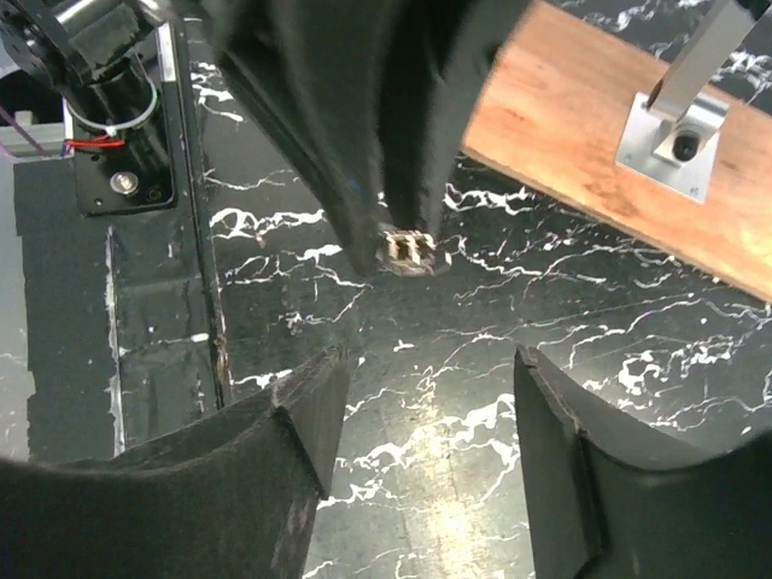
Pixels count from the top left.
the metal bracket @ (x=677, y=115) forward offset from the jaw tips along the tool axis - 345 millimeters
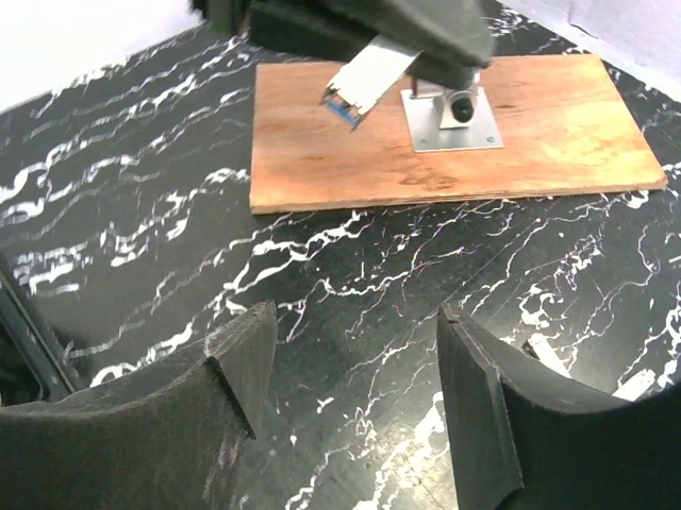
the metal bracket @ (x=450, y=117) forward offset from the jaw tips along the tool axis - 349 millimeters
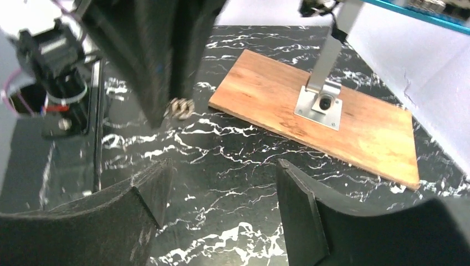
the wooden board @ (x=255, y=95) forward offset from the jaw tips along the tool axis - 320 millimeters
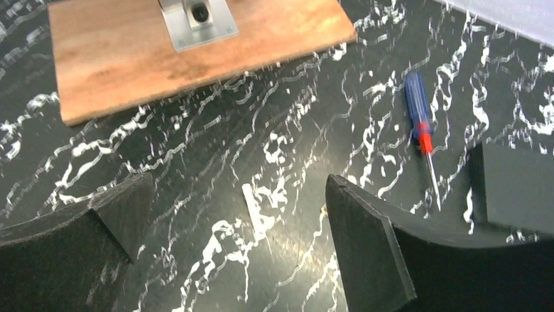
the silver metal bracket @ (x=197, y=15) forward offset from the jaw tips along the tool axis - 326 millimeters
